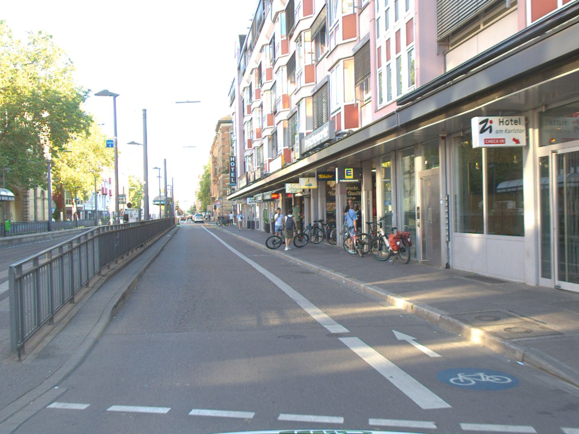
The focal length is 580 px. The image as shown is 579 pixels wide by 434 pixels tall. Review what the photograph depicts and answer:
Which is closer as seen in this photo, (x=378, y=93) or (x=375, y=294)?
(x=375, y=294)

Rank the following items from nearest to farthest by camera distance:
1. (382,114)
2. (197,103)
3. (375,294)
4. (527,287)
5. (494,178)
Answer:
(527,287) < (375,294) < (494,178) < (382,114) < (197,103)

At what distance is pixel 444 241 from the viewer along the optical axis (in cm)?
1346

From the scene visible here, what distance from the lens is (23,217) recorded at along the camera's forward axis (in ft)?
224

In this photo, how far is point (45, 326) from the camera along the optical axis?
23.8 feet

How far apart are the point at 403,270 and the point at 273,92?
27683 mm

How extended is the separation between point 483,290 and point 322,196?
16880mm

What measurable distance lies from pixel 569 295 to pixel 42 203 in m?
75.5

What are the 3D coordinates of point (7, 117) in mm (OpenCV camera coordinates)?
(-30003, -10066, 62269)

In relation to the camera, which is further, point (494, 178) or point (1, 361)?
point (494, 178)

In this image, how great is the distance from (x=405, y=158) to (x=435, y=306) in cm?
842

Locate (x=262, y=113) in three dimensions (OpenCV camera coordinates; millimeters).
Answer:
(-1917, -7178, 42274)

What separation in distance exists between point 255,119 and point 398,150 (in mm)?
31803

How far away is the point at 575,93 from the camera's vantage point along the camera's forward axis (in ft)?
29.3

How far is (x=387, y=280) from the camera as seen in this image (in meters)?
12.3

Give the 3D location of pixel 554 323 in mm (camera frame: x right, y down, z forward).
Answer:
(3347, 1288, 7365)

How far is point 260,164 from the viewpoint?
153 ft

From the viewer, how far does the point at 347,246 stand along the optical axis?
19.2m

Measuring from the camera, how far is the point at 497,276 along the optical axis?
37.9 feet

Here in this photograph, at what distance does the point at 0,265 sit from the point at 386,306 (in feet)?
53.6

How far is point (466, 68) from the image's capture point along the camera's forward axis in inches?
398

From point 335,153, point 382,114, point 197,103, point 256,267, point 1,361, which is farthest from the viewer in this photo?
point 197,103

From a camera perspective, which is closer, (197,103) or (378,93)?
(378,93)
